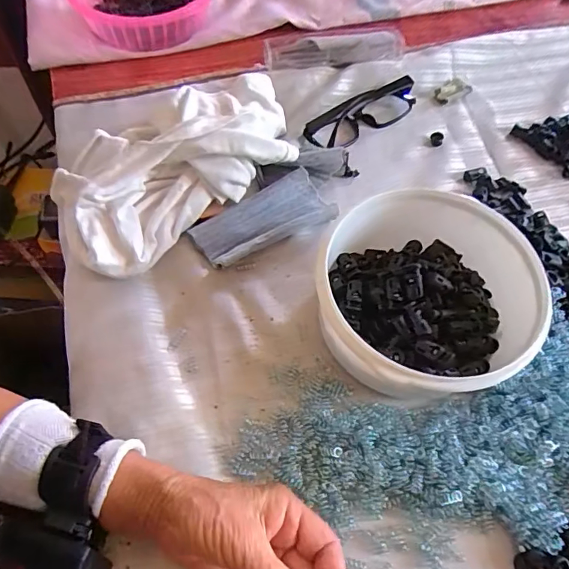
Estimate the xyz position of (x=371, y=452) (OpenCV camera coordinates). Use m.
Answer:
(0.062, 0.124, 0.325)

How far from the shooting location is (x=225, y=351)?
37.1 cm

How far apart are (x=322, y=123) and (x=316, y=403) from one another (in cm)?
29.1

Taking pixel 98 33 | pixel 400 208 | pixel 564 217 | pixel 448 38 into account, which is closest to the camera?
pixel 400 208

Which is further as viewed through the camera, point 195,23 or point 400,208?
point 195,23

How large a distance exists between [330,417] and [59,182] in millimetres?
331

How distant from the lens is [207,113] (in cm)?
43.2

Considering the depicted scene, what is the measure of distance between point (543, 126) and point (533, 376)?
293 millimetres

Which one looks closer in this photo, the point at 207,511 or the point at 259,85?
the point at 207,511

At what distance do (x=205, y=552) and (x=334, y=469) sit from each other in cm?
11.3

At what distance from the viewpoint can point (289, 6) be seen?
2.092ft

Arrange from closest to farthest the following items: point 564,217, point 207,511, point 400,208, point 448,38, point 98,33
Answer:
point 207,511
point 400,208
point 564,217
point 98,33
point 448,38

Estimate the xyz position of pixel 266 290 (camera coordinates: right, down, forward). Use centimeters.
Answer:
(-1.8, 0.7, 40.4)

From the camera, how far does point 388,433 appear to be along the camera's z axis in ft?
1.10

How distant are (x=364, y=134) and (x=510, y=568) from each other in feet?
1.37

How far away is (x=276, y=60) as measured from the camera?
0.55 m

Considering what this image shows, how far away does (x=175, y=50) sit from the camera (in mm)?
580

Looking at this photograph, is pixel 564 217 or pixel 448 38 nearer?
pixel 564 217

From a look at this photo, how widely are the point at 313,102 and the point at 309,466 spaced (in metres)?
0.38

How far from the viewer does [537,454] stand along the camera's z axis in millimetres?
327

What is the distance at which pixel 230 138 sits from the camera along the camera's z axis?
406mm

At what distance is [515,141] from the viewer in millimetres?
515

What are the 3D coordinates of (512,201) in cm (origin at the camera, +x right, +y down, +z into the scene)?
(21.5, -7.5, 46.4)
